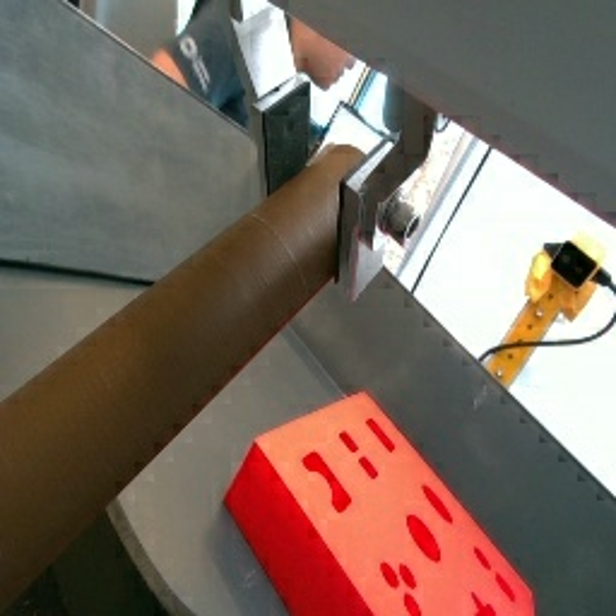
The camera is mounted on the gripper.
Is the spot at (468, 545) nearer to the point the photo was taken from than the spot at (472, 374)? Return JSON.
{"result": true}
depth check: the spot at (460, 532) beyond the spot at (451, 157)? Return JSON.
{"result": false}
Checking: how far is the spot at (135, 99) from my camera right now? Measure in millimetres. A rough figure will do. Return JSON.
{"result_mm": 432}
